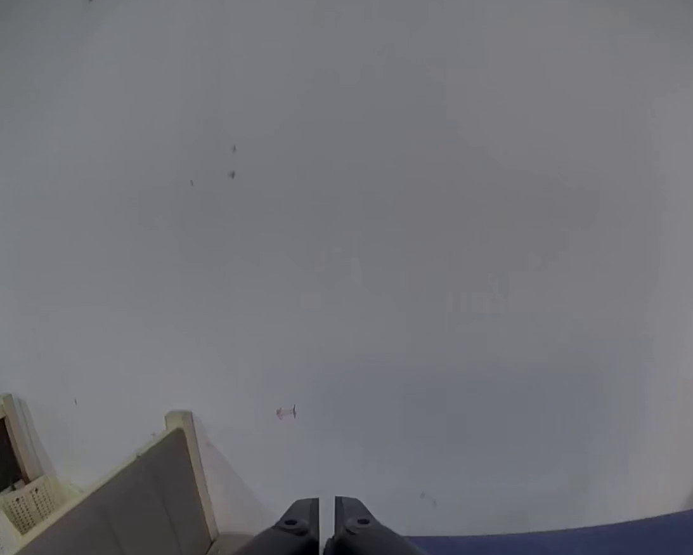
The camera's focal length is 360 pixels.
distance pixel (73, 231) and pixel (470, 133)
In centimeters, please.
Best guess: 102.9cm.
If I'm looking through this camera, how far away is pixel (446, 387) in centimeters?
Roughly 70.9cm from the viewpoint.
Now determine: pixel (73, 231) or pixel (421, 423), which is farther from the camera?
Pixel (73, 231), it's more distant.
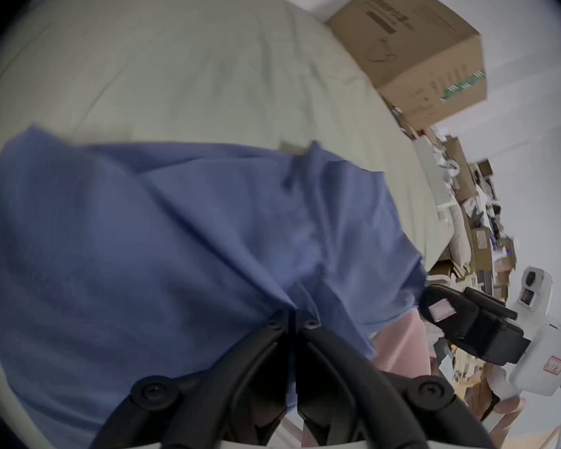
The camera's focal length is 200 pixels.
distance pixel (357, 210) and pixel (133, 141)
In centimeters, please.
Best guess: 20.1cm.
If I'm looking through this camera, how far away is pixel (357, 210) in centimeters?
Roughly 18.5cm from the viewpoint.
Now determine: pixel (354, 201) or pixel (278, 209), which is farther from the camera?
Pixel (354, 201), it's more distant.
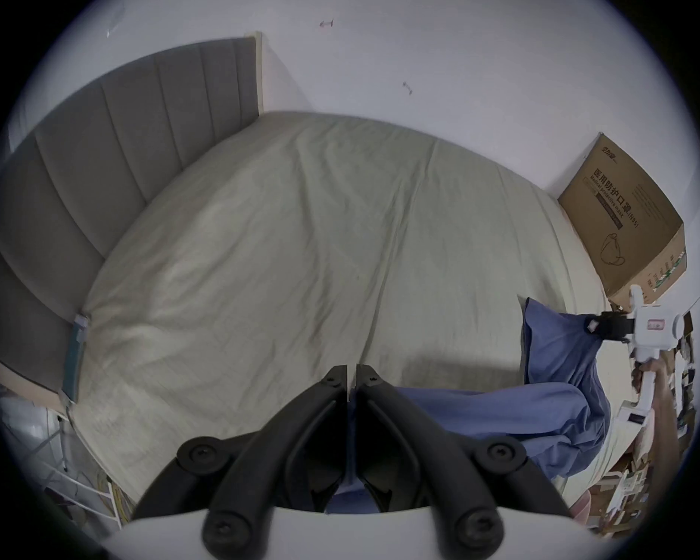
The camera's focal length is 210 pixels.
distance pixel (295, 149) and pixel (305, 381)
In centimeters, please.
Best guess: 51.6cm.
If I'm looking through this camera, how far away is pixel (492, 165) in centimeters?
Roughly 64.6cm from the viewpoint.
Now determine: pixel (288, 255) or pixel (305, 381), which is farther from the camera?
Pixel (288, 255), it's more distant.
